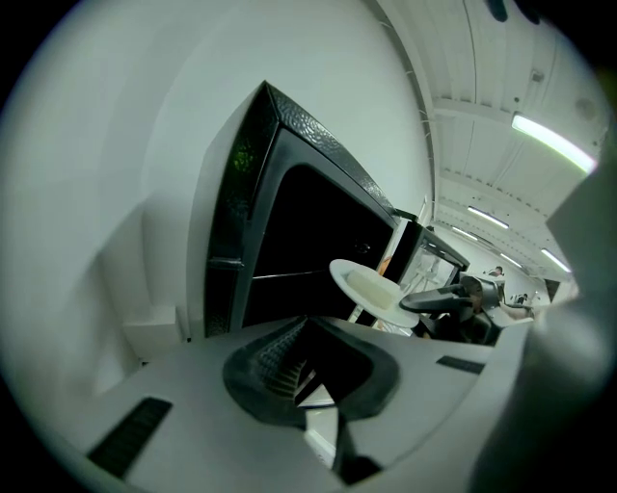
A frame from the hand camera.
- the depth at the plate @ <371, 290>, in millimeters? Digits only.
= 158
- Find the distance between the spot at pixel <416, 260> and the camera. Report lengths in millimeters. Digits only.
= 340
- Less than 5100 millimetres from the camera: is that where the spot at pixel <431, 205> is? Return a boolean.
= True
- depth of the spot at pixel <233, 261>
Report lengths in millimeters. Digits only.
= 87
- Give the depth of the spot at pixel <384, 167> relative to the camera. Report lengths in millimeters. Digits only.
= 1044
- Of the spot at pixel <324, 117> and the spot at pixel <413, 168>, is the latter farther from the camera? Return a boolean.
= True
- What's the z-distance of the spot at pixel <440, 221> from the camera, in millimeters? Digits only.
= 3905
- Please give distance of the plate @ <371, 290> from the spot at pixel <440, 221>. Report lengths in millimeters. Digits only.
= 5805
